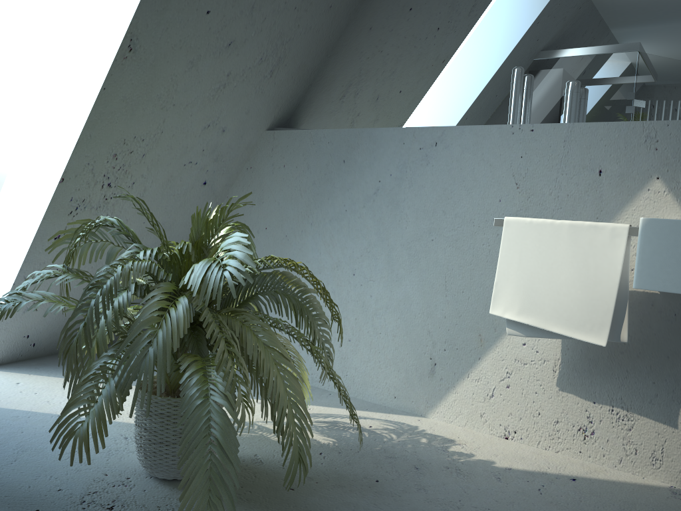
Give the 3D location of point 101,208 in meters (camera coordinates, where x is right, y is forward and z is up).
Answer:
(-1.06, 2.60, 0.21)

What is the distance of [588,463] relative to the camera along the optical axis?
2.14 metres

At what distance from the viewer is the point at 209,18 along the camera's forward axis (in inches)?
89.5

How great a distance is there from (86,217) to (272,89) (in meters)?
1.03

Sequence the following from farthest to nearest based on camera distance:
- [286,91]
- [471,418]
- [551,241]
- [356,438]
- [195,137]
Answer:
[286,91], [195,137], [471,418], [356,438], [551,241]

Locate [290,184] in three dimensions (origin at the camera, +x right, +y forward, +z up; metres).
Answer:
(-0.25, 2.88, 0.35)

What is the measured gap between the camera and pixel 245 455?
2.03 metres

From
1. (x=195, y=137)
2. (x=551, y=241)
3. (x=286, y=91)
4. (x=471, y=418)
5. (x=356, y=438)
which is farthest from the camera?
(x=286, y=91)

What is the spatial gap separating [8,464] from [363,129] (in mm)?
1850

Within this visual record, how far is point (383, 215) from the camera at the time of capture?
8.52 feet

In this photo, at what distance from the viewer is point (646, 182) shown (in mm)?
2016

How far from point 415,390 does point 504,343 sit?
1.50ft

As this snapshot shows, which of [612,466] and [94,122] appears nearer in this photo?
[612,466]

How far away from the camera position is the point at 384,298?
261 cm

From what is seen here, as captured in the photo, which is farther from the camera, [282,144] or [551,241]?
[282,144]

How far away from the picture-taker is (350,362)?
272cm

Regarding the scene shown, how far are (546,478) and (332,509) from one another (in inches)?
30.7

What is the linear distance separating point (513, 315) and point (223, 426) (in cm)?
115

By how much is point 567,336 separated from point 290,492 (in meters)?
1.05

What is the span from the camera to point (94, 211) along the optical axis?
259cm

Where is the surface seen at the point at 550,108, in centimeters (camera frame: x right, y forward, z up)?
(82, 230, 57)

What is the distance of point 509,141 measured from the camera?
2.27 m

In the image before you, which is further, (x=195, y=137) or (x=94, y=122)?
(x=195, y=137)
